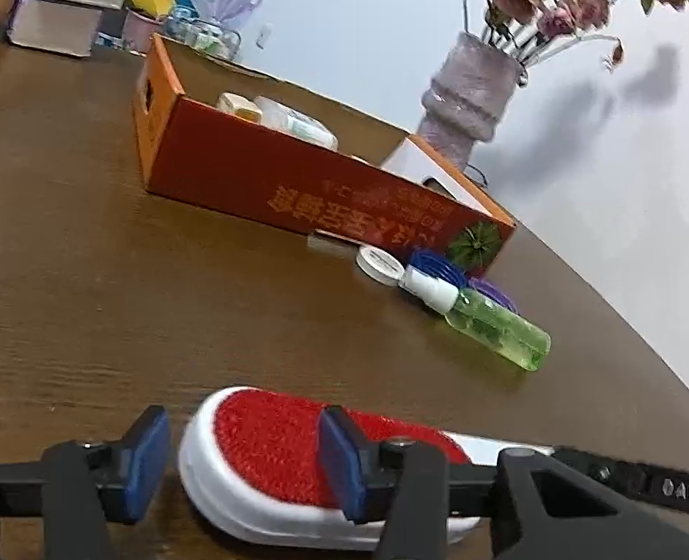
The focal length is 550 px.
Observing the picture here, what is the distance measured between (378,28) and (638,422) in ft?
4.256

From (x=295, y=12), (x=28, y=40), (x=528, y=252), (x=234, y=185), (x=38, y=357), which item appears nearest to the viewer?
(x=38, y=357)

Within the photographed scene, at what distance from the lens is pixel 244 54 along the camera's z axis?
6.813ft

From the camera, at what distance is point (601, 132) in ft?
2.835

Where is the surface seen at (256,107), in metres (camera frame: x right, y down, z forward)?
(-0.085, -0.176, 0.534)

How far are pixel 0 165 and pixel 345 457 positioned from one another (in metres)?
0.289

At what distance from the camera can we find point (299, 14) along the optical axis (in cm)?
178.9

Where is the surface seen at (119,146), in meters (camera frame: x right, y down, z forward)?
(-0.171, -0.104, 0.388)

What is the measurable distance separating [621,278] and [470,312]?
1.832 feet

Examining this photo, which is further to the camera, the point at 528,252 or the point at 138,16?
the point at 138,16

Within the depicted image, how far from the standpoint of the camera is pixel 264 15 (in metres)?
2.006

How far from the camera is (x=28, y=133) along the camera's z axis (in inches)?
13.24

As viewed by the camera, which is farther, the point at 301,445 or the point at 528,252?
the point at 528,252

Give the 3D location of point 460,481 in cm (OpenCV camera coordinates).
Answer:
(2.4, 3.9, 10.1)

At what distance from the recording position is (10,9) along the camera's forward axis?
0.468 meters

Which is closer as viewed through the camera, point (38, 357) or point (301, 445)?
point (301, 445)

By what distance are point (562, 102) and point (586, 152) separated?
11.2 cm

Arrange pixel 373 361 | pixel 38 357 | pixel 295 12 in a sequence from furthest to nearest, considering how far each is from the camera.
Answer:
1. pixel 295 12
2. pixel 373 361
3. pixel 38 357

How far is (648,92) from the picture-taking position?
31.11 inches

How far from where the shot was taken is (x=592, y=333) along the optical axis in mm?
610

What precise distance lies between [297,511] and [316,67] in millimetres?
1684

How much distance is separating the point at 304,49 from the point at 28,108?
4.932 feet

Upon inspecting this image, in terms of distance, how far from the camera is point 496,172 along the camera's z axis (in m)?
1.048
